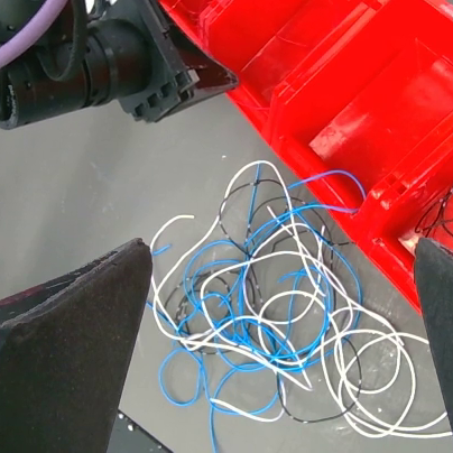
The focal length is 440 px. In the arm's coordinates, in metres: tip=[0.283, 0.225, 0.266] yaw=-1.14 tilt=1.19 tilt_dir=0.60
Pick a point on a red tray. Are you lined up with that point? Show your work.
Red tray: pixel (305, 155)
Spot straight below the gripper: (396, 288)
Gap right in the picture ~ -0.065 m
Gap up in the picture ~ 0.114 m
Picture right, in the arm's axes = (cos(yaw), sin(yaw)) = (cos(-1.14), sin(-1.14)) = (0.418, -0.909)
Picture up, in the arm's axes = (-sin(yaw), cos(yaw)) = (0.909, 0.418)
Move = gap right * picture right + gap up * picture up = -0.065 * (0.418, -0.909) + 0.114 * (0.909, 0.418) = (0.076, 0.107) m
New position = tip + move = (0.283, 0.225) + (0.076, 0.107) = (0.359, 0.332) m
Distance to move = sqrt(0.076**2 + 0.107**2) = 0.131 m
Lined up (within 0.02 m)? 0.131 >= 0.02, so no
